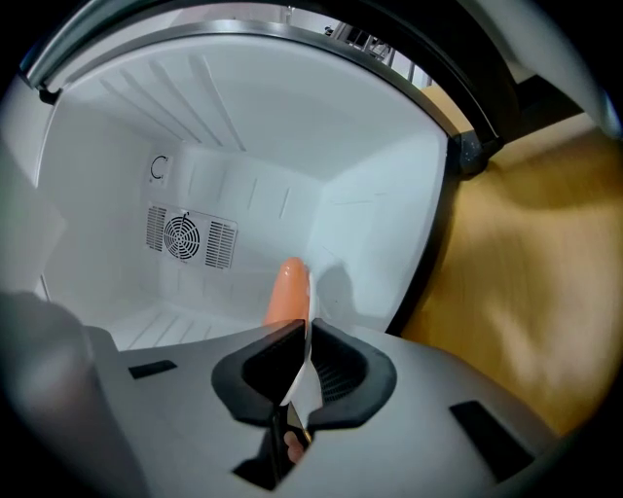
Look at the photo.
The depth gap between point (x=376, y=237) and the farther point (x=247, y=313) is 172 millimeters.
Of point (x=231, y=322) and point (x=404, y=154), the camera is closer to point (x=404, y=154).
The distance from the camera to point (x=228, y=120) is 115 millimeters.
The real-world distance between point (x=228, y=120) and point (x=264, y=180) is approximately 125 millimeters.
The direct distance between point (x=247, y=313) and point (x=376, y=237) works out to 296 millimeters.
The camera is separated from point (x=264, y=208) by 251 millimeters.
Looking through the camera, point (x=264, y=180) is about 239 millimeters away.
